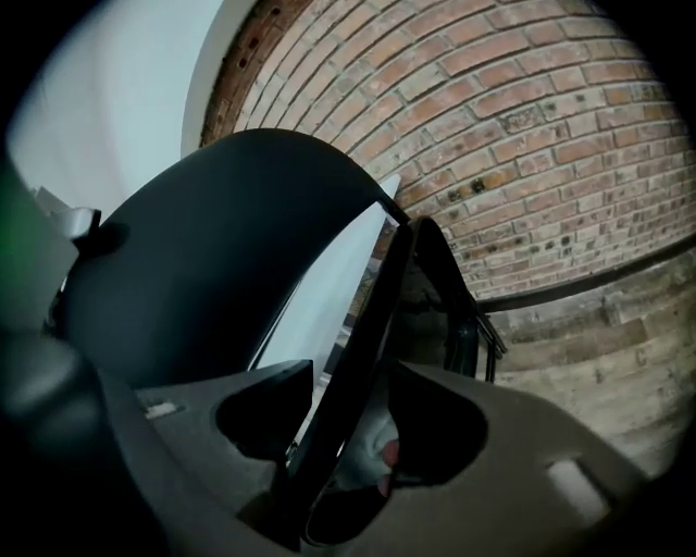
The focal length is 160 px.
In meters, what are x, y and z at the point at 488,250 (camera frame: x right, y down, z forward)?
(0.477, -0.099, 0.465)

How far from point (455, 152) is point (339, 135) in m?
0.309

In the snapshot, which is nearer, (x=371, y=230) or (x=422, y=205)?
(x=371, y=230)

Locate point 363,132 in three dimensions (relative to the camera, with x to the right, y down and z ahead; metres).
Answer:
(0.036, -0.389, 0.349)

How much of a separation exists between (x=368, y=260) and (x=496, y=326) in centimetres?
77.9

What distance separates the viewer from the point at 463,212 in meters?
0.415

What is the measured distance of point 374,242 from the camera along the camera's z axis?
22.3 cm

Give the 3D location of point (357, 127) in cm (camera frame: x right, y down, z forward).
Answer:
(1.9, -40.1, 34.5)

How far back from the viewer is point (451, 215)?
43.8cm

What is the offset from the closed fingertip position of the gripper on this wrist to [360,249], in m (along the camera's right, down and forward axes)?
(0.020, -0.091, 0.101)

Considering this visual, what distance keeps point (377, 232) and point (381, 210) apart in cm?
6.0

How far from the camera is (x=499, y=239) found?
0.420 meters

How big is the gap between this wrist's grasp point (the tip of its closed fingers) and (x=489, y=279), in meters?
0.716

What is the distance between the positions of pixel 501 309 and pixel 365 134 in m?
0.869

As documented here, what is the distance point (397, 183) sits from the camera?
0.367m

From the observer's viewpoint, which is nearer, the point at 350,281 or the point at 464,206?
the point at 350,281

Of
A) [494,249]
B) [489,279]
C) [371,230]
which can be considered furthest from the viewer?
[489,279]

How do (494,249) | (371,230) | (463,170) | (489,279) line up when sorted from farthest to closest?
1. (489,279)
2. (494,249)
3. (463,170)
4. (371,230)

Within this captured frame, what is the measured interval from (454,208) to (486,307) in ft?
1.716

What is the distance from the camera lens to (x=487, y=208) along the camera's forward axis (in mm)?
372

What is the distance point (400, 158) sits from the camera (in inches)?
14.67

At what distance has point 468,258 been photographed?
1.711 ft

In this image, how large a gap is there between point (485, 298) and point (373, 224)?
713mm

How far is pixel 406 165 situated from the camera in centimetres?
38.4

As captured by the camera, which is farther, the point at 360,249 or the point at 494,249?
the point at 494,249
